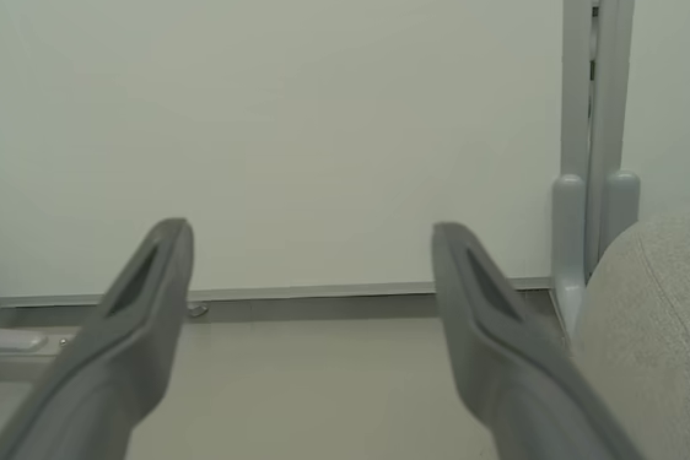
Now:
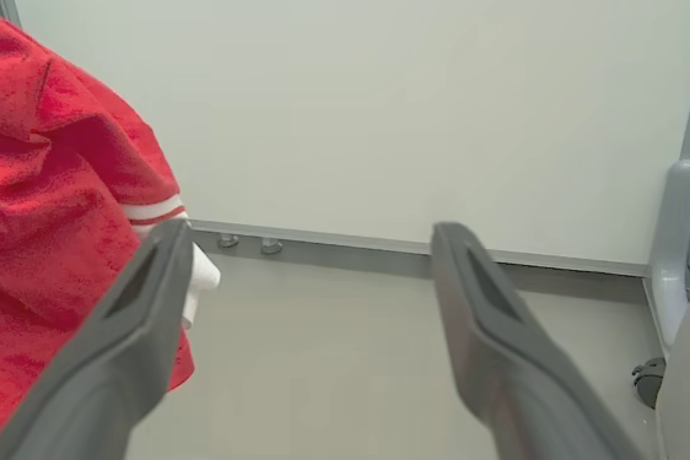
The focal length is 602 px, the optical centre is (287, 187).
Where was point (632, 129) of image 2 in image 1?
[514, 152]
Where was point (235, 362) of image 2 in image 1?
[168, 435]
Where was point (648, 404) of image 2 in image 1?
hidden
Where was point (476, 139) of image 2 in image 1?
[375, 179]
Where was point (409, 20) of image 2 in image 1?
[294, 75]
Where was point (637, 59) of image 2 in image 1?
[507, 88]
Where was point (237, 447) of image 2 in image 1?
out of view
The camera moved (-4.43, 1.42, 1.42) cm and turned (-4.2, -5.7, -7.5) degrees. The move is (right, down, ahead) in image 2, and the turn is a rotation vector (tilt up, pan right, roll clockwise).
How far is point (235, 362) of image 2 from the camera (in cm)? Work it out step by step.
Match in image 1: (168, 435)
Lens distortion: small
With the camera's turn undone = (168, 435) rotated by (4.2, 5.7, 7.5) degrees = (204, 368)
Shift in x = 204 - 235 = -31 px
Pixels from centre = 204 - 287 = -83 px
Depth = (focal length * move right - pixels from centre * move ahead) / shift = (602 * (-4.43) - (-83) * 1.42) / (-31) = (-2666.86 - (-117.86)) / (-31) = -2549 / (-31) = 82.2 cm
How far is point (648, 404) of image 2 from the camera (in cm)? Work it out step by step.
Match in image 1: hidden, so can't triangulate
Estimated depth ≈ 69.5 cm
